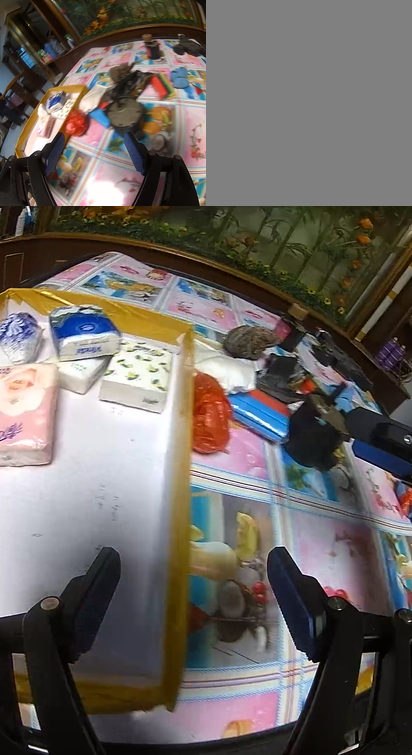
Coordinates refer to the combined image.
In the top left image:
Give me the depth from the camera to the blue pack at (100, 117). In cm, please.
Approximately 21.7 cm.

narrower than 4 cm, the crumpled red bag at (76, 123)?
No.

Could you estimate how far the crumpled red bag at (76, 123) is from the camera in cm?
Approximately 22.2 cm.

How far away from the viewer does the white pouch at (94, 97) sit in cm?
Approximately 23.7 cm.

